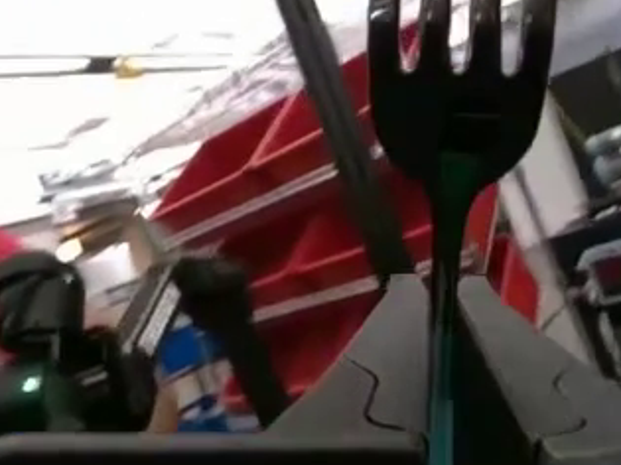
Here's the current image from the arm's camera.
> How much distance lies between the fork near (462, 113) and the spot at (452, 318), point to point (cm)?
Approx. 3.1cm
> Which one is closer up, the spot at (347, 288) or the fork near (462, 113)?
The fork near (462, 113)
> From where this photo was taken, how far away is the spot at (278, 306) (cm)?
Approx. 223.1cm
